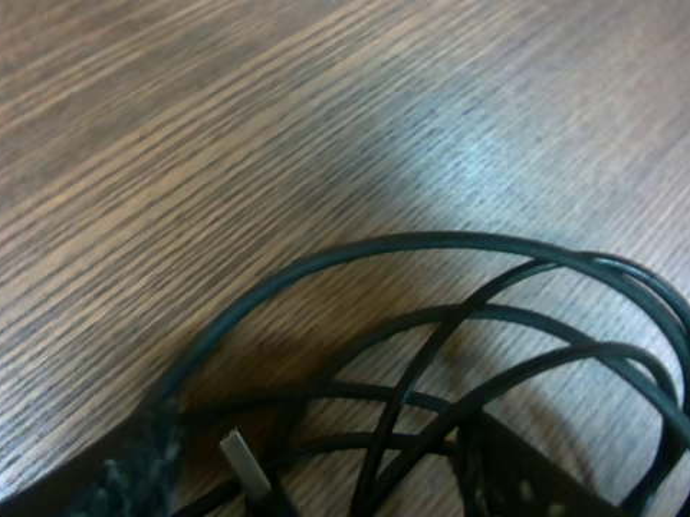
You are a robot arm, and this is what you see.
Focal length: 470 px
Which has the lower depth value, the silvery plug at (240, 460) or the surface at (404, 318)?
the silvery plug at (240, 460)
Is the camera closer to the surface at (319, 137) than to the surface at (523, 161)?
yes
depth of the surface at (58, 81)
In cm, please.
about 10.2 cm
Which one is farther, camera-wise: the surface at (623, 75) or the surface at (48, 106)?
the surface at (623, 75)
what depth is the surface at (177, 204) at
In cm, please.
about 10.7 cm
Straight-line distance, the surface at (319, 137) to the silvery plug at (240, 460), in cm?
about 8.1 cm
